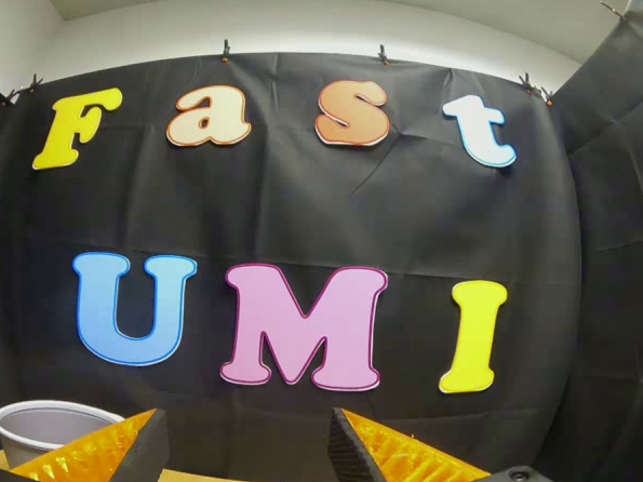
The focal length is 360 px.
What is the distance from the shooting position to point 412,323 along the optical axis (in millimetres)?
816

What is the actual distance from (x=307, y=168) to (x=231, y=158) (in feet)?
0.674

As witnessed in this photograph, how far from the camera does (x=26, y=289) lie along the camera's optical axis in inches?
28.29

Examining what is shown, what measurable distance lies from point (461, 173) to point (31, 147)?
133.7 centimetres

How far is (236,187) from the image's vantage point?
86.5 centimetres

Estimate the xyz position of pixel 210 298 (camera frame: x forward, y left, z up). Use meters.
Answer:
(0.794, 0.267, -0.159)

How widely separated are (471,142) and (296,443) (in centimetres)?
105.7

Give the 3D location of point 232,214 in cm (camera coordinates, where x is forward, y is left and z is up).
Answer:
(84.8, 22.0, 7.7)

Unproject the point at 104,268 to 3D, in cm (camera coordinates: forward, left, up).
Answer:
(76.6, 55.8, -7.6)

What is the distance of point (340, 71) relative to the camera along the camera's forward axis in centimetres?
99.8

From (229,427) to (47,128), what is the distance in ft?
3.925

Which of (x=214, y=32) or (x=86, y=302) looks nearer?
(x=86, y=302)

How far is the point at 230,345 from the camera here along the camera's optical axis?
2.539ft

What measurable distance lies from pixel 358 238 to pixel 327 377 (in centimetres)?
39.0

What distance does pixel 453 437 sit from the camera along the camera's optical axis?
2.481ft

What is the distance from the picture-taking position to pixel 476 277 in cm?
85.2

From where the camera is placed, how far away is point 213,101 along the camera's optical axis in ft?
3.071

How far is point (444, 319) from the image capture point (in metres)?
0.823

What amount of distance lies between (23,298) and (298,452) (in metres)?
0.921

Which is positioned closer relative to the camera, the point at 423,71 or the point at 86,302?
the point at 86,302
